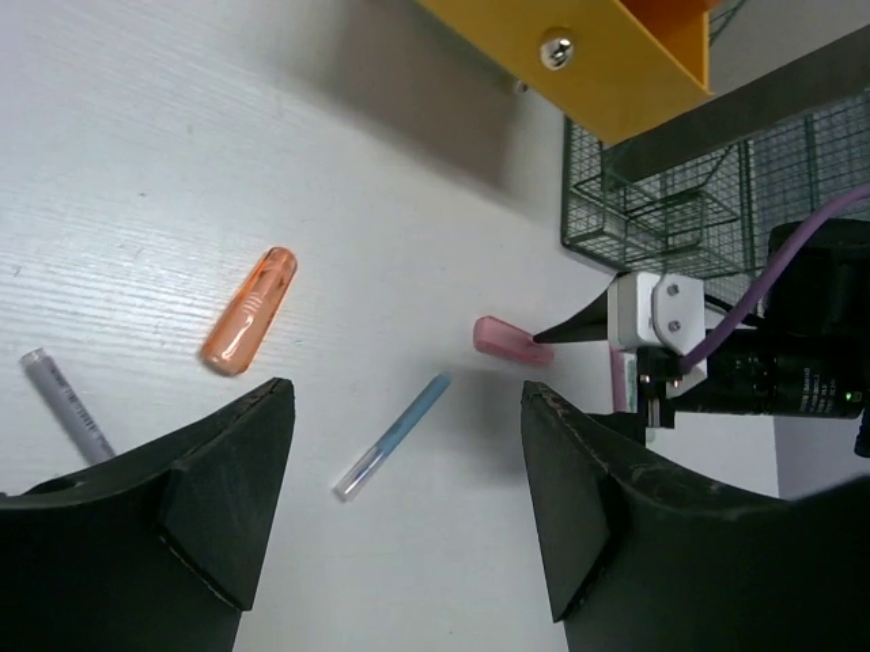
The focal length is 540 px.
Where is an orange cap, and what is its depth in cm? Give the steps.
Pixel: (250, 311)
Opposite edges: (216, 371), (288, 250)
Apparent size = sqrt((288 - 216)^2 + (371 - 250)^2) = 141 px
True size: about 8.7 cm
Distance from the camera = focal length * true size / apparent size = 540 * 8.7 / 141 = 33.3 cm
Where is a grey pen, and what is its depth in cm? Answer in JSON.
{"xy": [68, 406], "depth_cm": 26.4}
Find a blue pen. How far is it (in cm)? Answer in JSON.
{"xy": [393, 435], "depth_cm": 37.0}
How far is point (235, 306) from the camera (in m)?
0.32
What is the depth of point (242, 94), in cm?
34.4
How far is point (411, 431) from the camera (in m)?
0.39
